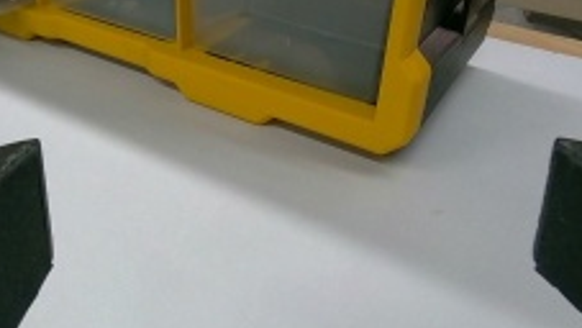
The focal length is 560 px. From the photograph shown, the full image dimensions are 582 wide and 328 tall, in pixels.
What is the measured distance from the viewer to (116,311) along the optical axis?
0.190 metres

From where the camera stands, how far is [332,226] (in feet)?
0.768

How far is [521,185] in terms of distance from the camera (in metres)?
0.266

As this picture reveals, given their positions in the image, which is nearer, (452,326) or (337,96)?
(452,326)

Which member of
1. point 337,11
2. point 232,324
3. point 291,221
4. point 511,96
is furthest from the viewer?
point 511,96

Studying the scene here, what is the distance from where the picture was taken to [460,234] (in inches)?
9.25

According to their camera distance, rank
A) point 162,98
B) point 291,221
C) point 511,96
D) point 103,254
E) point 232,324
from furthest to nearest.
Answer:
point 511,96 > point 162,98 > point 291,221 > point 103,254 > point 232,324

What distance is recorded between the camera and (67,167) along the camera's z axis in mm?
253

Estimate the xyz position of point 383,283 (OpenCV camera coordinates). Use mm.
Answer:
(33, 43, 210)

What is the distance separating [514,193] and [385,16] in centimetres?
9.8

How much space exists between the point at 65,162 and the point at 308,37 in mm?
131

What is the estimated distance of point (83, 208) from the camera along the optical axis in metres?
0.231

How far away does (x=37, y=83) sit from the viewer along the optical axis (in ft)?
1.036

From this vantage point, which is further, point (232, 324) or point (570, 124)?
point (570, 124)

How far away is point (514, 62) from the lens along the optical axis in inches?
14.94

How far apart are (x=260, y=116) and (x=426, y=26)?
0.093 m

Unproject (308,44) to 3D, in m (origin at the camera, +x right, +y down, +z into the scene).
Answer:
(0.008, -0.059, 0.272)

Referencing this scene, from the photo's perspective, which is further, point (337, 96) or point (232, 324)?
point (337, 96)

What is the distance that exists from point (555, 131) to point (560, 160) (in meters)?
0.236

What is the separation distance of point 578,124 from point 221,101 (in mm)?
195

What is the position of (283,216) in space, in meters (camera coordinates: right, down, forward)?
(-0.004, 0.022, 0.237)

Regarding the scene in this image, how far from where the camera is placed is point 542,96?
0.342 metres

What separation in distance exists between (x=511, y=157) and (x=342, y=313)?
0.138 meters
